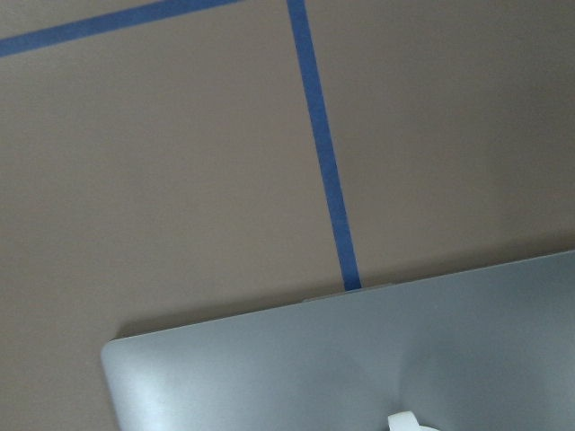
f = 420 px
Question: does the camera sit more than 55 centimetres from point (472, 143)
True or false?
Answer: false

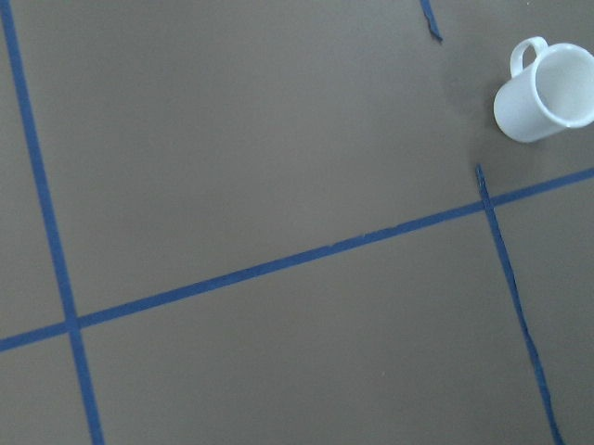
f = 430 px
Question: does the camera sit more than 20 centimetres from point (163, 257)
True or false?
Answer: true

